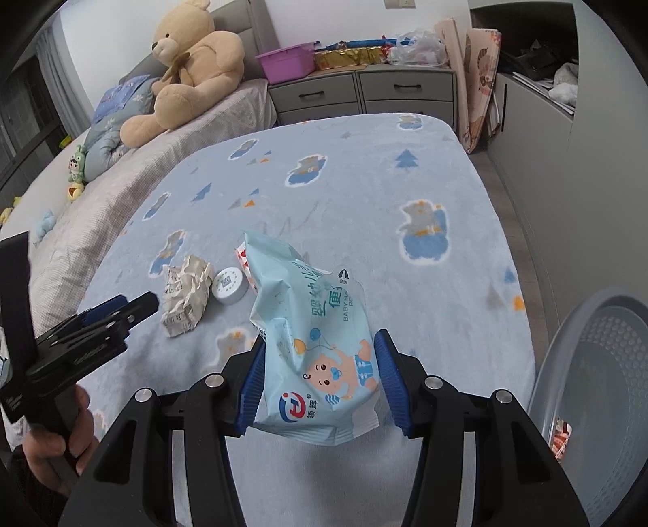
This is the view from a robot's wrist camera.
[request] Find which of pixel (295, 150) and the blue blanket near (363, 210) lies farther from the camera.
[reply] pixel (295, 150)
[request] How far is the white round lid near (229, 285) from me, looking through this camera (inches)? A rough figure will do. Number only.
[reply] 9
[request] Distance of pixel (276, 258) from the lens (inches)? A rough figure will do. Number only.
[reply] 4
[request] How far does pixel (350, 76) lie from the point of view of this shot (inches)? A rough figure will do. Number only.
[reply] 35
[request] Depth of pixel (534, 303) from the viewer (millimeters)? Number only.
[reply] 561
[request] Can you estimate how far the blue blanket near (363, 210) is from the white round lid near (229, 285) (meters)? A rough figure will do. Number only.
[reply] 0.16
